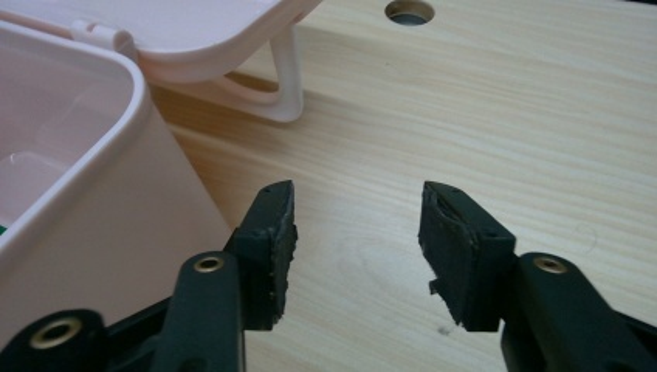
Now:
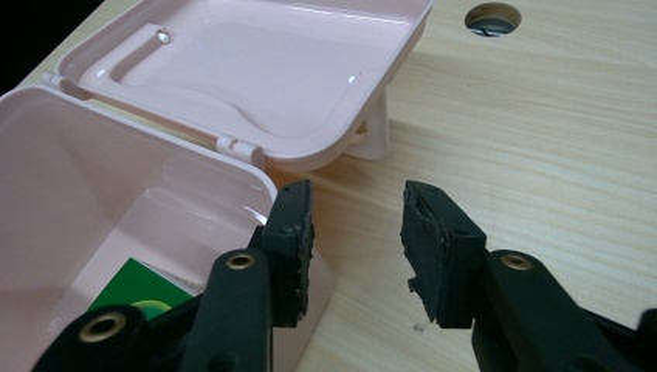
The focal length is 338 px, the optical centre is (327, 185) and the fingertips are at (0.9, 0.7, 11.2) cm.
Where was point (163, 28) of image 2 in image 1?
out of view
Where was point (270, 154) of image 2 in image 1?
[143, 49]
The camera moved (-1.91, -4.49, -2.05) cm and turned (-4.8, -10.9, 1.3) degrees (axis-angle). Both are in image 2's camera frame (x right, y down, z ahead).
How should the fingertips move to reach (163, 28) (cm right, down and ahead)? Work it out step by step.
In image 1: out of view, so can't triangulate
Estimated depth ≈ 25.8 cm
Right of the camera ≈ -12.7 cm
Down from the camera ≈ -12.1 cm
From the fingertips = (right, down, depth) − fingertips = (-12.7, -12.1, 25.8) − (0.9, 0.7, 11.2) = (-13.6, -12.8, 14.6) cm
If I closed now, would that point be between the fingertips? no
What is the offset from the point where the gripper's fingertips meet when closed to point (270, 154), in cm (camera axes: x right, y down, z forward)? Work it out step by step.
In image 1: (143, 49)
Lens distortion: small
Without the rotation = (143, 49) rotated by (4.8, 10.9, -1.3) degrees = (211, 31)
Disparity in y = 31 − 154 = -123 px
Pixels from centre = 31 − 185 = -154 px
Depth = (focal length × move down − pixels from centre × move ahead) / disparity = (338 × (-4.49) − (-154) × (-2.05)) / (-123) = (-1517.62 − 315.7) / (-123) = -1833.32 / (-123) = 14.9 cm
Right of the camera = (x − centre x) × depth / focal length = (270 − 327) × 14.9 / 338 = -2.5 cm
Down from the camera = (y − centre y) × depth / focal length = (154 − 185) × 14.9 / 338 = -1.4 cm
From the fingertips = (right, down, depth) − fingertips = (-2.5, -1.4, 14.9) − (0.9, 0.7, 11.2) = (-3.4, -2.1, 3.7) cm
If I closed now, would that point be between the fingertips? no
